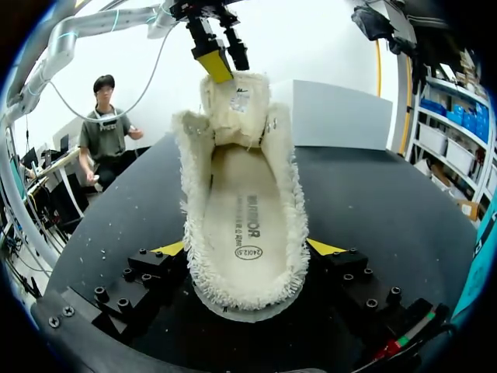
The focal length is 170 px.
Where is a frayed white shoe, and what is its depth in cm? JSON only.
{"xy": [245, 225], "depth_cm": 11.6}
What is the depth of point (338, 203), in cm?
16.8
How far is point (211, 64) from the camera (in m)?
0.123
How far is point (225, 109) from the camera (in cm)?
16.8
